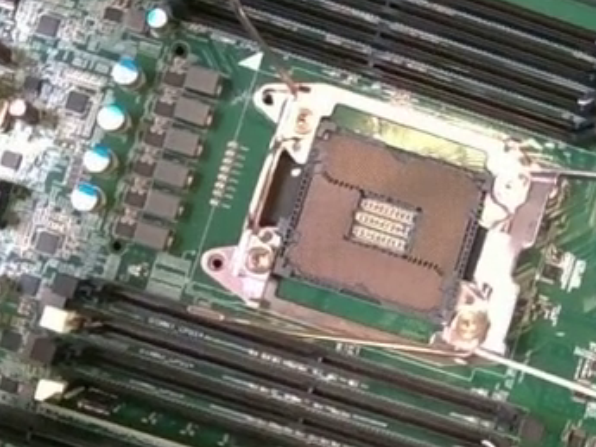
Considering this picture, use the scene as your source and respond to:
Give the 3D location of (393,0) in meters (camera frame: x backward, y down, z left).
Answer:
(-0.221, -0.072, -0.031)

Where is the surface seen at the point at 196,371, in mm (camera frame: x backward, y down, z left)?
(-216, 48, 33)

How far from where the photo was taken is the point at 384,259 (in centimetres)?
22.0

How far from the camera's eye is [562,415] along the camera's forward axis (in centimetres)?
22.1

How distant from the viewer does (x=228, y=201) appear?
221 mm

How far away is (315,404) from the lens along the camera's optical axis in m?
0.218

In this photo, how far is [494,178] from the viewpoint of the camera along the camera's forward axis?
8.67 inches

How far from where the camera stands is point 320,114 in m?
0.222

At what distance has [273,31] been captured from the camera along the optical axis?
0.221 m

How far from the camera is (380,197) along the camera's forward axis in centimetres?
22.1

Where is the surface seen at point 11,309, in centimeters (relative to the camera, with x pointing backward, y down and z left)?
(-21.8, 2.8, 9.2)

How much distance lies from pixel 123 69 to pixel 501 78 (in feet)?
0.397

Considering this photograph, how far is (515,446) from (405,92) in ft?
0.392

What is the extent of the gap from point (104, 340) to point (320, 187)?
0.280ft

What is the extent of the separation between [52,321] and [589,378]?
0.563 ft

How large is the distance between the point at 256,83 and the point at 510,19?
8.5 centimetres

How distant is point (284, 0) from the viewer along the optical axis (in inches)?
8.67

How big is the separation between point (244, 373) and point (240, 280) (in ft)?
0.097
